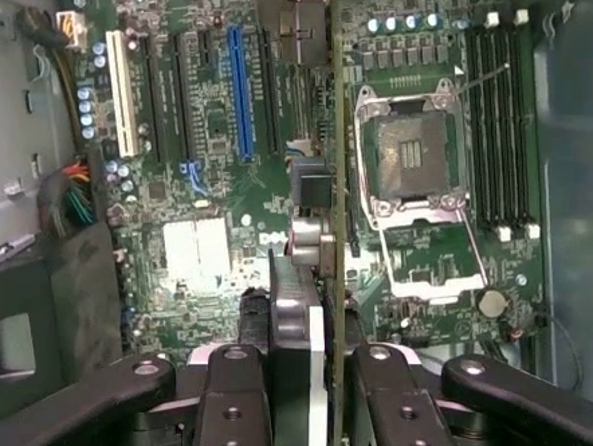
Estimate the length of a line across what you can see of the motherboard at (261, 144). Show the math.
True size: about 30.5 cm
Edge pixels: (103, 158), (532, 121)
Apparent size = sqrt((532 - 103)^2 + (158 - 121)^2) = 431 px
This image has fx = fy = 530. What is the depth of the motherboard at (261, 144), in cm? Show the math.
Depth = focal length * true size / apparent size = 530 * 30.5 / 431 = 37.5 cm
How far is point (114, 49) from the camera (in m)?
0.358
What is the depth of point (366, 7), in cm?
36.6
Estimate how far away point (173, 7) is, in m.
0.368
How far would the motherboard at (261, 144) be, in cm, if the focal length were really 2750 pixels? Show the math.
Depth = focal length * true size / apparent size = 2750 * 30.5 / 431 = 194.6 cm
